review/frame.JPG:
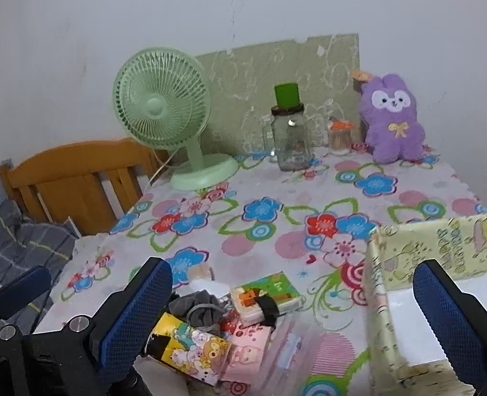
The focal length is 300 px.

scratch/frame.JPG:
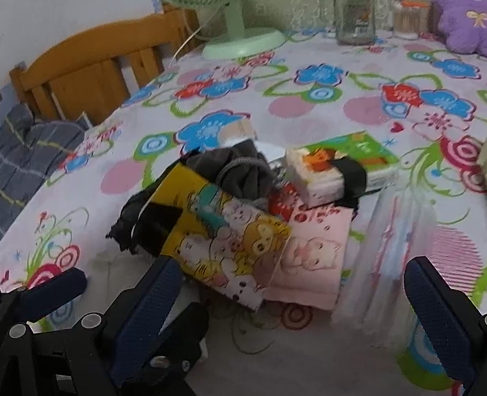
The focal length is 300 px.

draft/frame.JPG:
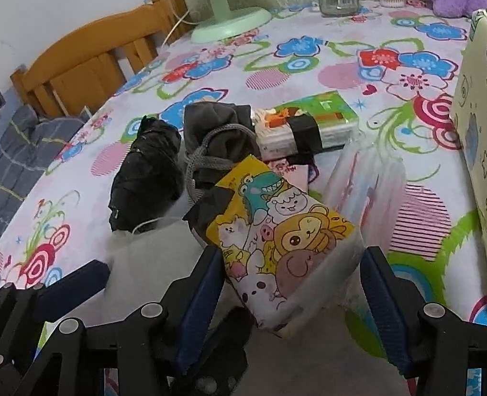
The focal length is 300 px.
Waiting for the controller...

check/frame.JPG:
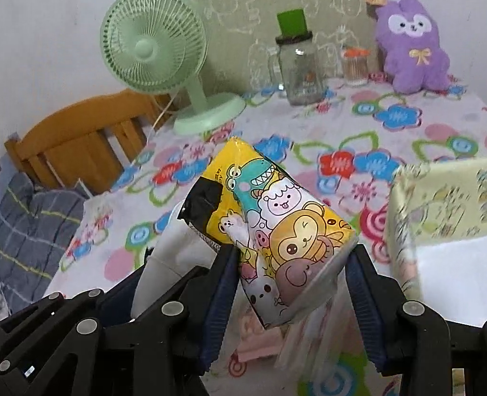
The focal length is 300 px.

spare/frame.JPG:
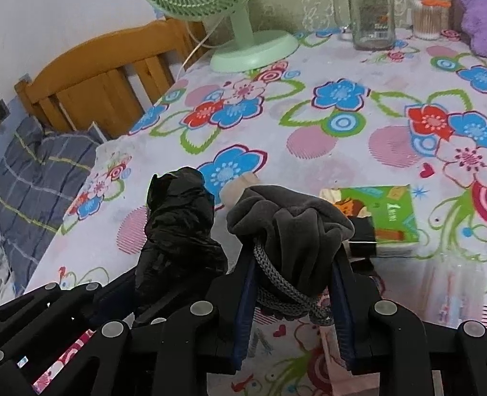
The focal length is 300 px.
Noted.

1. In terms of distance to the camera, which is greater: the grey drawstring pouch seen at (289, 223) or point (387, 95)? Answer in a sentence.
Point (387, 95) is deeper.
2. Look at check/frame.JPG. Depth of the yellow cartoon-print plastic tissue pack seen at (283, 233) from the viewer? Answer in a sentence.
I'd estimate 10.7cm.
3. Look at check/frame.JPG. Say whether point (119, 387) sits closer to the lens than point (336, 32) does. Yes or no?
Yes.
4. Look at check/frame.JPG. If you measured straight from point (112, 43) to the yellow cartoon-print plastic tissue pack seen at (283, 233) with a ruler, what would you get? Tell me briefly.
Best guess: 53.4cm.
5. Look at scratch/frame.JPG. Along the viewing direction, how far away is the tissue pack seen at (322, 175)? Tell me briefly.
Close to 18.5cm.
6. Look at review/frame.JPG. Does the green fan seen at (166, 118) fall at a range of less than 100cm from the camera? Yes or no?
Yes.
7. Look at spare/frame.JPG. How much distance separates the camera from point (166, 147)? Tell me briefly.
37.6cm.
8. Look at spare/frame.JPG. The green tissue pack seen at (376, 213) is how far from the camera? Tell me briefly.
Estimated at 18.6cm.
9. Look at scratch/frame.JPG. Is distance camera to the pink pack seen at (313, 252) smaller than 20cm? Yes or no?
Yes.
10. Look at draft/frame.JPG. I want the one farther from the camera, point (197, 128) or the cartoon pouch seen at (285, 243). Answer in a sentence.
That's point (197, 128).
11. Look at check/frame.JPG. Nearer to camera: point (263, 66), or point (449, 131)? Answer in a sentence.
Point (449, 131) is closer.
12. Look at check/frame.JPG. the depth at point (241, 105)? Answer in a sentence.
I'd estimate 63.3cm.
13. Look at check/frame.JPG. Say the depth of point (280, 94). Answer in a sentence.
I'd estimate 63.7cm.
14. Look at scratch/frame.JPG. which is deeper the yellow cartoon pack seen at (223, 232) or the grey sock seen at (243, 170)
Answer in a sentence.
The grey sock is further away.
